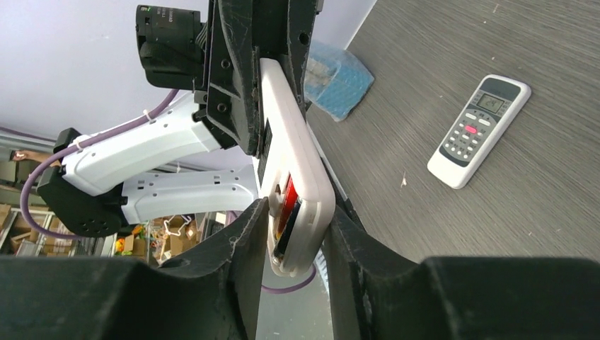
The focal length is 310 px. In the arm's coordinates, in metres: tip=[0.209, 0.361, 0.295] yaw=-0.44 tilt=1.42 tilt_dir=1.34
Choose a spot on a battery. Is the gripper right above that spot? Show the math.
Battery: at (287, 200)
Spot straight below the gripper: (529, 258)
Offset right in the picture ≈ 0.020 m (measured parallel to the ground, though from here the point appears left of the landing spot)
Offset up in the picture ≈ -0.007 m (measured parallel to the ground, though from here the point appears above the landing spot)
Picture right, in the arm's axes = (cos(yaw), sin(yaw)) = (cos(-0.44), sin(-0.44)) = (0.905, -0.426)
Picture up, in the arm's axes = (-sin(yaw), cos(yaw)) = (0.426, 0.905)
Move = offset right · picture right + offset up · picture up = 0.020 · (0.905, -0.426) + (-0.007) · (0.426, 0.905) = (0.015, -0.015) m
New position = tip + move = (0.209, 0.361) + (0.015, -0.015) = (0.224, 0.346) m
Length of the move = √(0.015² + (-0.015)²) = 0.021 m
Lined up (within 0.02 m)? 0.021 ≥ 0.02, so no
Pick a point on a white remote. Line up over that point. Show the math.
White remote: at (297, 152)
Spot straight below the gripper: (529, 258)
Offset right in the picture ≈ 0.028 m (measured parallel to the ground, though from here the point appears left of the landing spot)
Offset up in the picture ≈ 0.011 m
Picture right, in the arm's axes = (cos(yaw), sin(yaw)) = (cos(-0.44), sin(-0.44)) = (0.905, -0.426)
Picture up, in the arm's axes = (-sin(yaw), cos(yaw)) = (0.426, 0.905)
Move = offset right · picture right + offset up · picture up = 0.028 · (0.905, -0.426) + 0.011 · (0.426, 0.905) = (0.030, -0.002) m
New position = tip + move = (0.209, 0.361) + (0.030, -0.002) = (0.239, 0.359) m
Length of the move = √(0.030² + (-0.002)²) = 0.030 m
Lined up before the move (within 0.02 m)? 0.030 ≥ 0.02, so no
